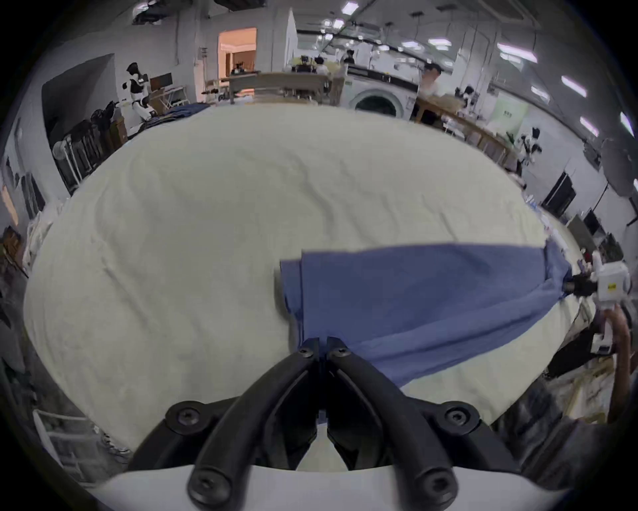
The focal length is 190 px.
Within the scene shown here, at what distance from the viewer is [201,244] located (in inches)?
6.72

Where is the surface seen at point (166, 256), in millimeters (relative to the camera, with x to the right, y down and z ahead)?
(-159, 0, 156)

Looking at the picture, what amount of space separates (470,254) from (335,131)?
43.2cm

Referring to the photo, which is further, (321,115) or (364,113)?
(364,113)

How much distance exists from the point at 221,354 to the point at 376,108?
1662mm

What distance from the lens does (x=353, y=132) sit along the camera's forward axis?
1.461 feet

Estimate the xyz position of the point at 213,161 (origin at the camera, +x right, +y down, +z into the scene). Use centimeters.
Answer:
(-18.7, -16.7, 27.4)

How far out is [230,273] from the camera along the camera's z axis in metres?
0.16

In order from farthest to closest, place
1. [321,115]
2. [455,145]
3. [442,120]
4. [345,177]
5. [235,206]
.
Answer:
[442,120] > [455,145] > [321,115] > [345,177] > [235,206]

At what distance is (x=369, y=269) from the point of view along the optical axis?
175 millimetres

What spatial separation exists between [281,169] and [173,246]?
0.616ft

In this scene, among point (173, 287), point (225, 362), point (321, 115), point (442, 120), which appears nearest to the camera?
point (225, 362)

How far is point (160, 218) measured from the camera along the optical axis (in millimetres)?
184

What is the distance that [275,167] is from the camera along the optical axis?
0.890 ft

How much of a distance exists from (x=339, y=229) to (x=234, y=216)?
11.8 centimetres

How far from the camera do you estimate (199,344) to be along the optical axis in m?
0.12

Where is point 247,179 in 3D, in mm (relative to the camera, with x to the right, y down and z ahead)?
(-103, -109, 244)

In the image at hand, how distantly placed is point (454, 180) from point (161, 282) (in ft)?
1.86

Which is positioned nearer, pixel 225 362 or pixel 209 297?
pixel 225 362

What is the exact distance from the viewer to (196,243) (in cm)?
17.0

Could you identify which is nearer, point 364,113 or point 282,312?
point 282,312

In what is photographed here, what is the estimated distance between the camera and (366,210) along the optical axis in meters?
0.23

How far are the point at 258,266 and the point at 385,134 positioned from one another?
1.883 ft
